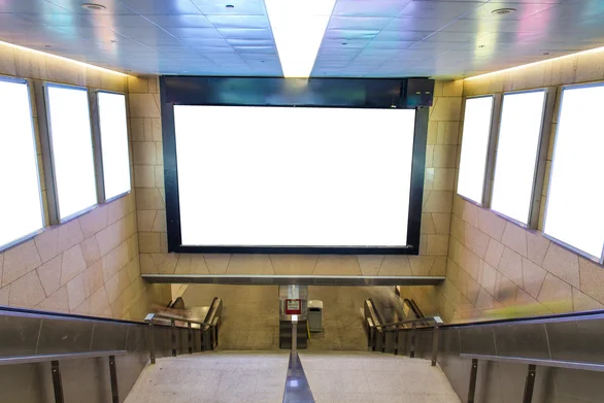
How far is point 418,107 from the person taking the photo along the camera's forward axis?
6961mm

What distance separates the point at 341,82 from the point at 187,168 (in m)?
2.94

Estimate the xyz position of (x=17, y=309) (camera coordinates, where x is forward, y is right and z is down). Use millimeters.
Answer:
(2396, -1621, 616)

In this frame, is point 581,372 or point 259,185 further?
point 259,185

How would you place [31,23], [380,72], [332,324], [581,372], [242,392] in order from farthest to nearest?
1. [332,324]
2. [380,72]
3. [242,392]
4. [31,23]
5. [581,372]

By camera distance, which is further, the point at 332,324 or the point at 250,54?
the point at 332,324

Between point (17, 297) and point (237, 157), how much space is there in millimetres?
3895

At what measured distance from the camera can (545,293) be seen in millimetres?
4586

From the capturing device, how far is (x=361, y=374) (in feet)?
14.0

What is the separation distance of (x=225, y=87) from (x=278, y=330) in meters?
5.16

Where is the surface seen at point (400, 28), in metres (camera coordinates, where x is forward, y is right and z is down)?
(2.95, 0.69, -1.21)

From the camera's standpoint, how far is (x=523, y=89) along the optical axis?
16.9 feet

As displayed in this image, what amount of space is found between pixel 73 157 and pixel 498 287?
5658 millimetres

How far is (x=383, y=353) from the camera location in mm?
7289

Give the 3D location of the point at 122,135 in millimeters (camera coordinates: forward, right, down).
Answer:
(6609, -2817, -1033)

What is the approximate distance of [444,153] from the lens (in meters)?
7.18

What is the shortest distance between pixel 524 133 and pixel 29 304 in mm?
5777

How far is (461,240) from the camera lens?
22.8 feet

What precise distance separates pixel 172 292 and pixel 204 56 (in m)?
6.72

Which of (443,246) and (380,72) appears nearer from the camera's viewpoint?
(380,72)

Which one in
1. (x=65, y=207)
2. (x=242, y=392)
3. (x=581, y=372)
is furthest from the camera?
(x=65, y=207)

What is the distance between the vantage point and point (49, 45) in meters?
4.02

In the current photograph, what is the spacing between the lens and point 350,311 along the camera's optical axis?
399 inches
